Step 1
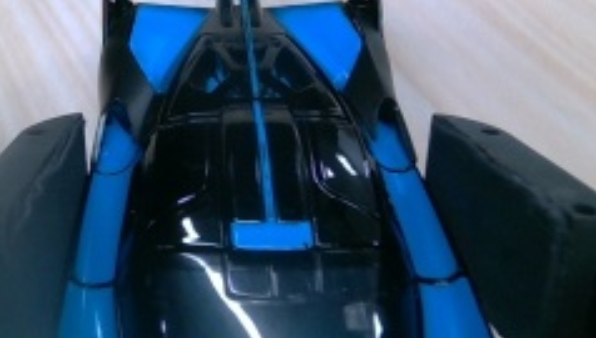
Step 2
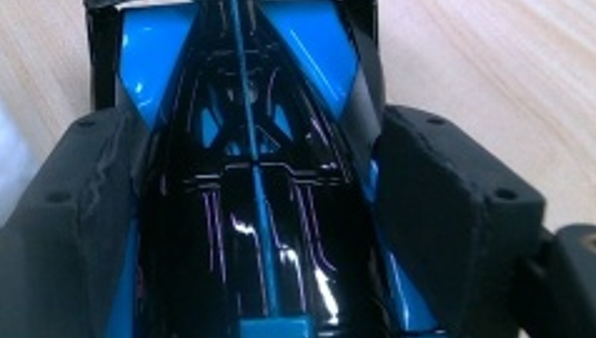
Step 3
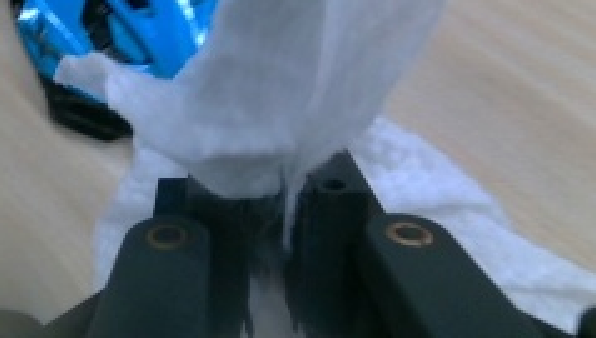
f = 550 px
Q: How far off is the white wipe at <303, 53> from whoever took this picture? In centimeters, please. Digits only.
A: 7.3
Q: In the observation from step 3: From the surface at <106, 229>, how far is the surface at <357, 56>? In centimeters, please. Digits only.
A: 6.0
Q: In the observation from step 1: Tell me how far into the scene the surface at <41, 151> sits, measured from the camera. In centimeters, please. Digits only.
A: 7.6
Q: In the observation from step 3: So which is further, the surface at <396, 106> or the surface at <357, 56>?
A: surface at <396, 106>
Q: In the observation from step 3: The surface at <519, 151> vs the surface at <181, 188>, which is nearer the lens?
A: surface at <181, 188>
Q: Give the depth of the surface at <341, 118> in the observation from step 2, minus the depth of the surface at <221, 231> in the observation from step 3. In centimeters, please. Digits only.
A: 2.3
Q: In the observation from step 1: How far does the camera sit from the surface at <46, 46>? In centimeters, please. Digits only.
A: 15.5
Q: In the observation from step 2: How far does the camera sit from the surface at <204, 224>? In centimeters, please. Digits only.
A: 8.1
